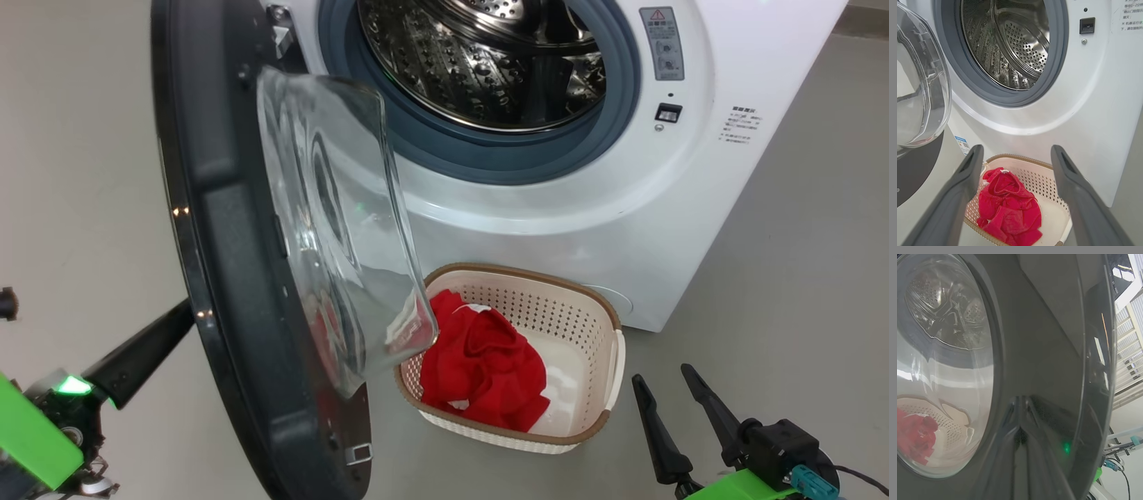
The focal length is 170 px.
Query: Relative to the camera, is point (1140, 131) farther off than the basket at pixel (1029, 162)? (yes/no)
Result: Yes.
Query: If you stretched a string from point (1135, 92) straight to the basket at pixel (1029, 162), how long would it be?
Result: approx 12.8 inches
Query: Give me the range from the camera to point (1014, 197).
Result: It's 17.9 inches away.
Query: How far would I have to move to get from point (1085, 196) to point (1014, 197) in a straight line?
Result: 16.7 inches
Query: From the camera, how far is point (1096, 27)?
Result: Around 11.1 inches.
